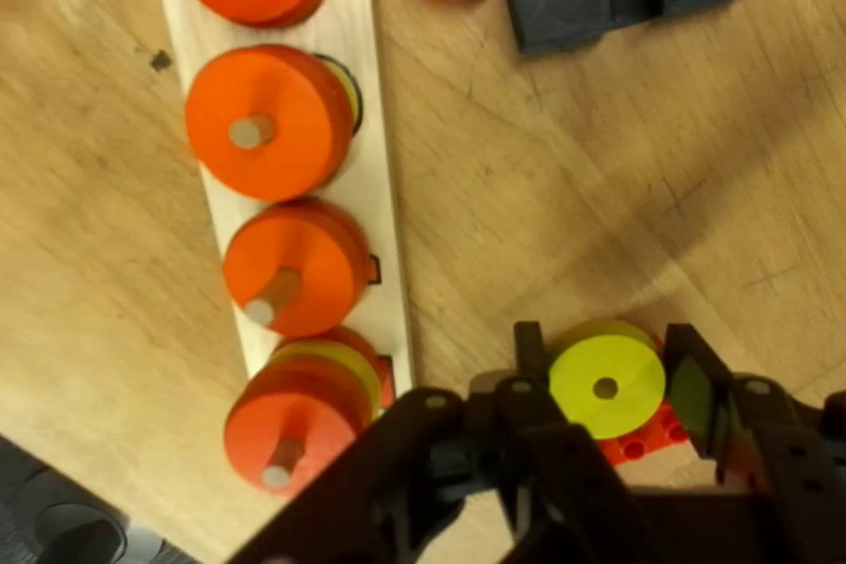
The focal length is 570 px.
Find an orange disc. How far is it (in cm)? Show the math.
Location: (268, 83)
Edge pixels: (214, 174), (323, 65)
Size in pixels = √((323 - 214)² + (174 - 65)²) = 154 px
Real size ≈ 3.9 cm
Depth = focal length × real size / size in pixels = 570 × 3.9 / 154 = 14.4 cm
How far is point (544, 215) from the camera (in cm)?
18.5
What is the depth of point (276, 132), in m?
0.141
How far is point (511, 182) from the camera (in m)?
0.181
